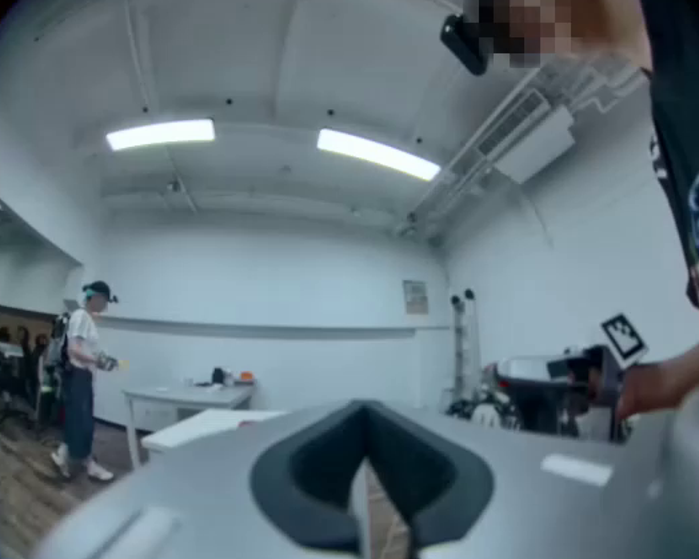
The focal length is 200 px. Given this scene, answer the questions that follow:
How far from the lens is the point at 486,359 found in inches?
90.95

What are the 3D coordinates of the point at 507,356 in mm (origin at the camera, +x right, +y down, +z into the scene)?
(2003, 951, 1997)

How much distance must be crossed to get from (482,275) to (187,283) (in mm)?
4011

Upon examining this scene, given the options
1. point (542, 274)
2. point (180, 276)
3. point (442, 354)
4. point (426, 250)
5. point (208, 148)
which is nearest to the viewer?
point (542, 274)

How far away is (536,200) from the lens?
5.831ft

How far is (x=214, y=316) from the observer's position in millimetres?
2185

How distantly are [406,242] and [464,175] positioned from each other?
1429 mm

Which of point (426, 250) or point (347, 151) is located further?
point (426, 250)

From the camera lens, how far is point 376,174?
2.500 meters

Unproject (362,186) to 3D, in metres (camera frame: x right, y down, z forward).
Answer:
(0.162, -1.305, 2.702)

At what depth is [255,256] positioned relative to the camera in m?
2.581

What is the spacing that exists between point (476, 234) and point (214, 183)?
386.3 centimetres

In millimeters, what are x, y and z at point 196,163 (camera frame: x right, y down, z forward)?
(-1938, -1502, 2095)

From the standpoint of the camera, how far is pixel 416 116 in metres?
1.780

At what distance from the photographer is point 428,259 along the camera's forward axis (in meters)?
3.390

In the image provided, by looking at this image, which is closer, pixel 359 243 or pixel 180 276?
pixel 180 276

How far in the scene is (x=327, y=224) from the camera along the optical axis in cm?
304.9

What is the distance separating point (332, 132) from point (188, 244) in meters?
2.310

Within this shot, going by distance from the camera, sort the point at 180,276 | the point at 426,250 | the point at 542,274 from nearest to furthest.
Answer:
the point at 542,274 → the point at 180,276 → the point at 426,250

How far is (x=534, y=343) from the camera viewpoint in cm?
168.5

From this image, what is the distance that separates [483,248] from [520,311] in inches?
42.38

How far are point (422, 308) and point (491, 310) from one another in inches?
40.72

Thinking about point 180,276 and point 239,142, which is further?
point 180,276
